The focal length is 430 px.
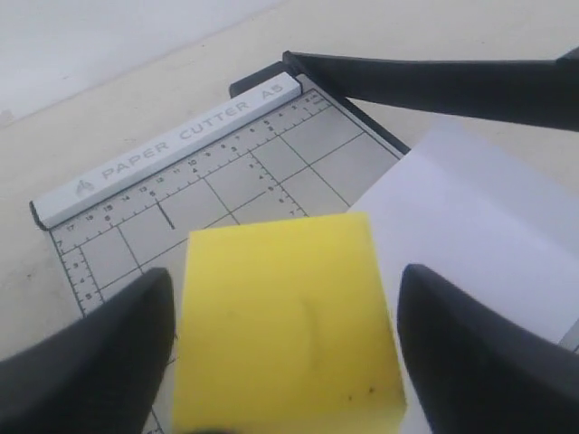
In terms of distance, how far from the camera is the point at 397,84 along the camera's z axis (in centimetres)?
21.4

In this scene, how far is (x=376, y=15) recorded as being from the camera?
0.38m

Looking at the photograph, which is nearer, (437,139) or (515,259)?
(515,259)

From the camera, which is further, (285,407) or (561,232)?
(561,232)

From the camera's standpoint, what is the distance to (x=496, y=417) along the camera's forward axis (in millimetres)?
74

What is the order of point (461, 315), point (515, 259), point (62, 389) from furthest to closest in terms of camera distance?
point (515, 259)
point (461, 315)
point (62, 389)

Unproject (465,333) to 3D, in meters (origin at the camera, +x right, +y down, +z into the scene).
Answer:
(0.035, 0.026, 0.084)

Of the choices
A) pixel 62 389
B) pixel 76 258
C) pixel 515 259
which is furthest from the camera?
pixel 76 258

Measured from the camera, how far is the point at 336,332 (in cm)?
11.9

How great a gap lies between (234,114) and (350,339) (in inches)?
6.68

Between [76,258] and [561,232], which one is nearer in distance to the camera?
[561,232]

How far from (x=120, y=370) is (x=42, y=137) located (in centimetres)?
29.5

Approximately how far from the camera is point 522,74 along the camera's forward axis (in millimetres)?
153

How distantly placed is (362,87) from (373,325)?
15.6 centimetres

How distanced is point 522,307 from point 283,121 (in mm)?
154

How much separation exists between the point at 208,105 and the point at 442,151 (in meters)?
0.18

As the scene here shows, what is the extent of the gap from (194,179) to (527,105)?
160mm

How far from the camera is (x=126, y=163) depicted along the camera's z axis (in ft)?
0.79

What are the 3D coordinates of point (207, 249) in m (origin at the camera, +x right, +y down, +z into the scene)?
(-0.024, 0.017, 0.140)

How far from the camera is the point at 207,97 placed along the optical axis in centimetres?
33.9

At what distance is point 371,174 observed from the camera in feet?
0.75

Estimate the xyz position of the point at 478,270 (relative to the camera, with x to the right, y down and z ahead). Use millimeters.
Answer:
(84, 32, 189)

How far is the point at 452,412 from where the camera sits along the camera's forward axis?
0.285 feet
